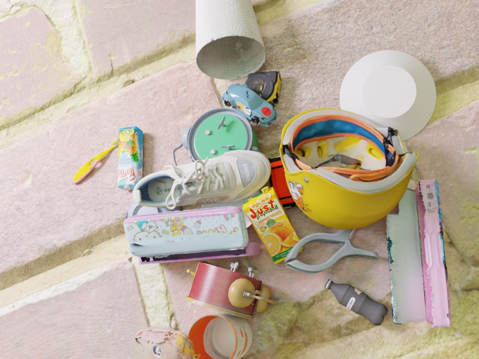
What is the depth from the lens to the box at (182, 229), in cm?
78.4
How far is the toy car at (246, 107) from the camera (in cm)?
83.8
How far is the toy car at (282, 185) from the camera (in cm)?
83.1
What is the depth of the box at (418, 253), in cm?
74.2
